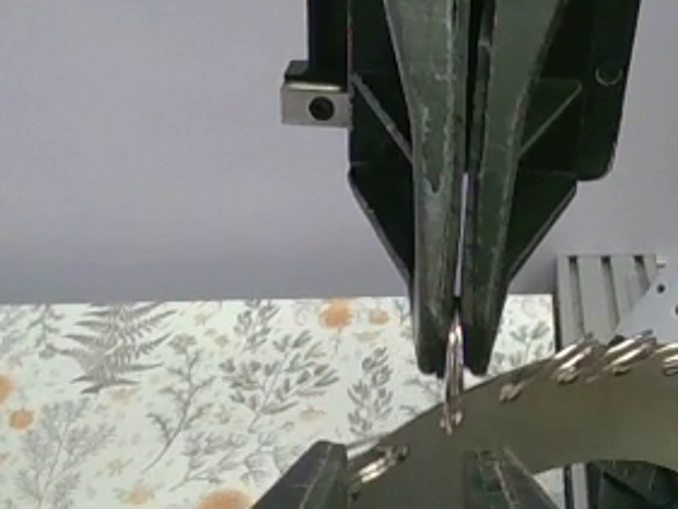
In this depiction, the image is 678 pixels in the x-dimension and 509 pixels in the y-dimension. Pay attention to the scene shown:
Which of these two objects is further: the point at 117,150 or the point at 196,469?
the point at 117,150

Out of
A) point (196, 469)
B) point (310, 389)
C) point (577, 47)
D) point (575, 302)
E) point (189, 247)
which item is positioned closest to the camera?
point (577, 47)

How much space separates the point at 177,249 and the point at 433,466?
0.768m

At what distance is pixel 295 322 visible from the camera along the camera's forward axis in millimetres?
832

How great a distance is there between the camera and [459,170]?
160 mm

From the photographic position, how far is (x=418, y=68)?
0.531 feet

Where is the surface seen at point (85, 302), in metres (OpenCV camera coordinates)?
(-0.251, 0.050, 0.960)

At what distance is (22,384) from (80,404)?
6.3 centimetres

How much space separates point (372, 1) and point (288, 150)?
0.643m

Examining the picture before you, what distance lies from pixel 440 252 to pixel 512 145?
2.2cm

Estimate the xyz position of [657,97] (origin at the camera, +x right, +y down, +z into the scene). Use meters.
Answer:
(0.263, -0.129, 0.768)

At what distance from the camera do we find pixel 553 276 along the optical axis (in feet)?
2.854

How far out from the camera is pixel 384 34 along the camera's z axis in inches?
7.88

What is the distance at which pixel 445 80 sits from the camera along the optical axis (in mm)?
160

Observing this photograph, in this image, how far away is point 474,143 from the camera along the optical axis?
0.162 meters

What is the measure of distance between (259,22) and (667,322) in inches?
16.67

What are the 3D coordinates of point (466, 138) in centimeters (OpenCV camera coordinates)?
(2.2, -2.0, 16.3)

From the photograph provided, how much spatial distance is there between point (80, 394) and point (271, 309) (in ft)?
0.583

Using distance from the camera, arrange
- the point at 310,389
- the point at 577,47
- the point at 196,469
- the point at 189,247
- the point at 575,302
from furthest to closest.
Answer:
the point at 189,247
the point at 575,302
the point at 310,389
the point at 196,469
the point at 577,47

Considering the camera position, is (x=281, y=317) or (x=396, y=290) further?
(x=396, y=290)

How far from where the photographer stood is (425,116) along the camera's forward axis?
160mm

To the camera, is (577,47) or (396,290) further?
(396,290)

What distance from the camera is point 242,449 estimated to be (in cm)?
71.0
